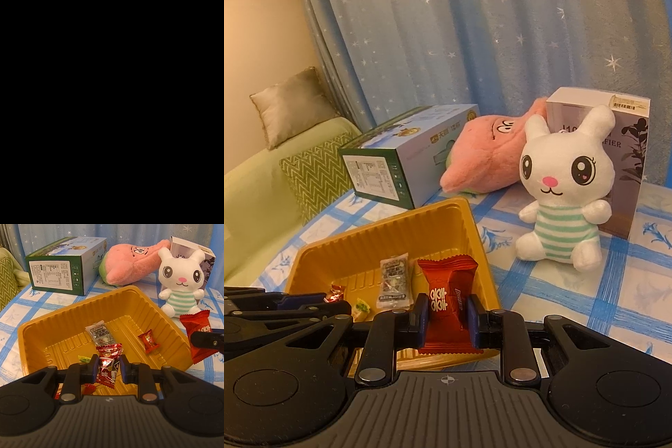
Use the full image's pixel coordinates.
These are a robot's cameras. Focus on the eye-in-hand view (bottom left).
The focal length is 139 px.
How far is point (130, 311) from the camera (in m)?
0.329
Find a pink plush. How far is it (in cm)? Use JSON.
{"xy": [131, 263], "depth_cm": 37.3}
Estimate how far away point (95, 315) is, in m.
0.298
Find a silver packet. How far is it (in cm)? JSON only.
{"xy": [100, 334], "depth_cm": 27.5}
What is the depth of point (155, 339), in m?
0.281
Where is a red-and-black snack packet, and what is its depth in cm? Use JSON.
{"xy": [108, 364], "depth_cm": 14.6}
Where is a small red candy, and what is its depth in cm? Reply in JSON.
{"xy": [149, 340], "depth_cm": 27.0}
